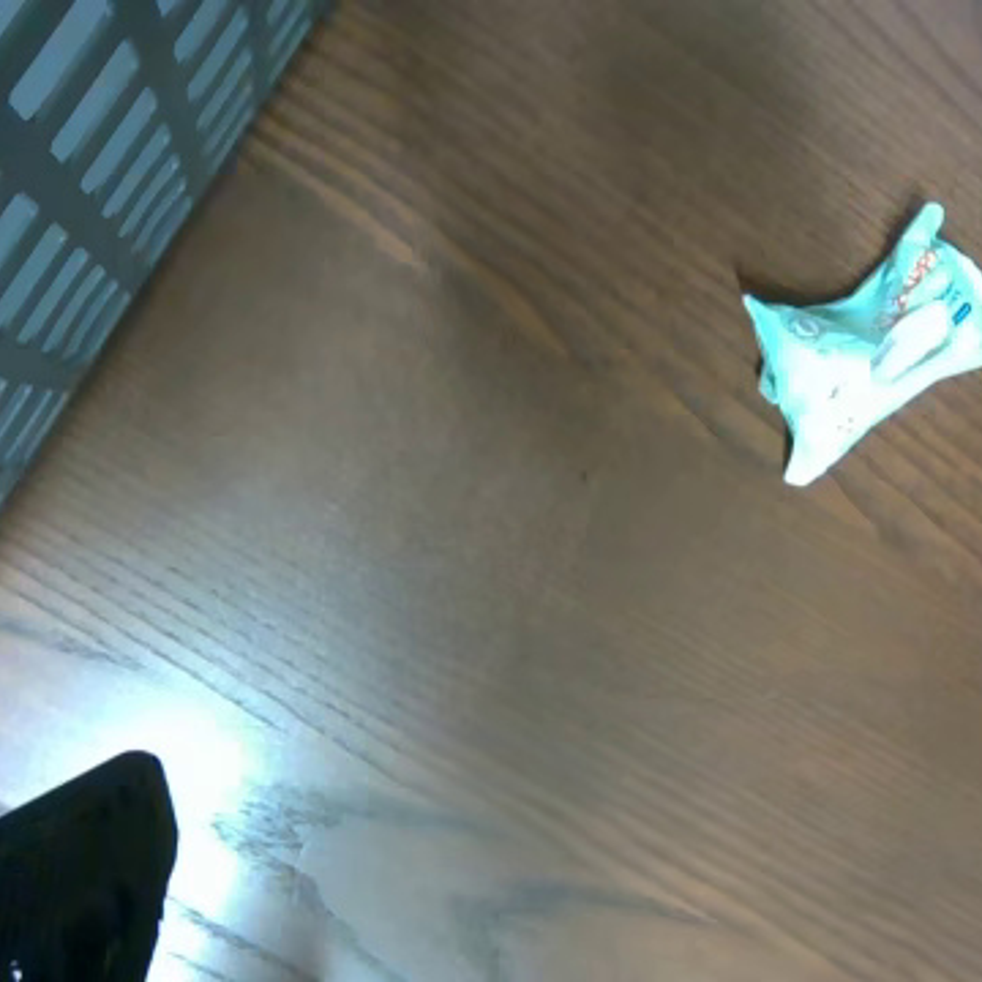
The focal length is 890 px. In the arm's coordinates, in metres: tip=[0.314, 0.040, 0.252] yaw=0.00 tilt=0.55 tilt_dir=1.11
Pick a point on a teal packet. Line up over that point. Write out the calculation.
Teal packet: at (855, 353)
Where the gripper would land: (411, 597)
Offset right in the picture ≈ 0.173 m
Offset up in the picture ≈ 0.101 m
Picture right, in the arm's axes = (cos(yaw), sin(yaw)) = (cos(0.00), sin(0.00)) = (1.000, 0.000)
Picture up, in the arm's axes = (-sin(yaw), cos(yaw)) = (0.000, 1.000)
Move = offset right * picture right + offset up * picture up = 0.173 * (1.000, 0.000) + 0.101 * (0.000, 1.000) = (0.173, 0.101) m
New position = tip + move = (0.314, 0.040) + (0.173, 0.101) = (0.487, 0.141) m
Distance to move = sqrt(0.173^2 + 0.101^2) = 0.200 m
Lined up already (within 0.02 m)? 0.200 >= 0.02, so no
